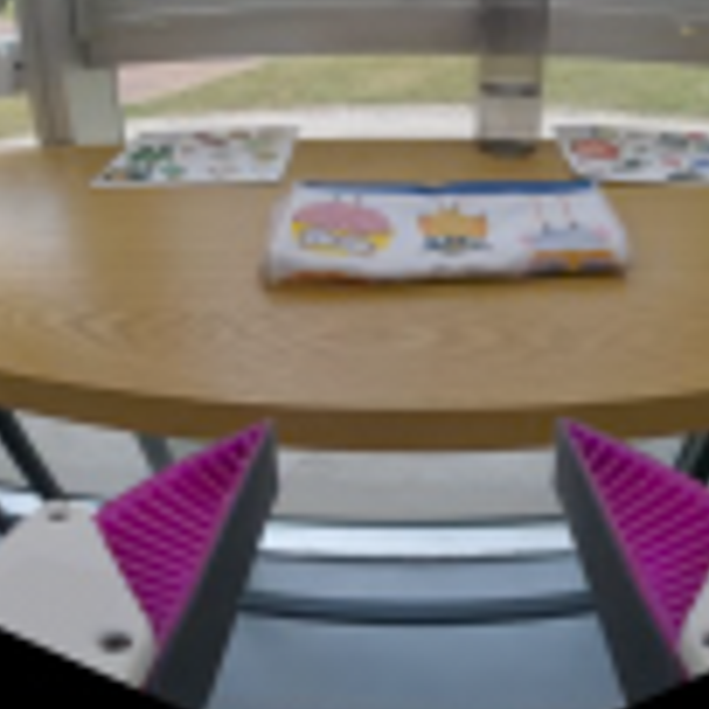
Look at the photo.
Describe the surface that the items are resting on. A wooden tabletop with a curved edge
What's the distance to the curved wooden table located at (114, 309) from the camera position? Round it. 0.42 m
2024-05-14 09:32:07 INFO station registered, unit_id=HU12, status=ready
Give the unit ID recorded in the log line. The unit ID in the log line is HU12.
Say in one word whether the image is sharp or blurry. Blurry
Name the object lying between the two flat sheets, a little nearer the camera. A white pouch with cartoon pictures
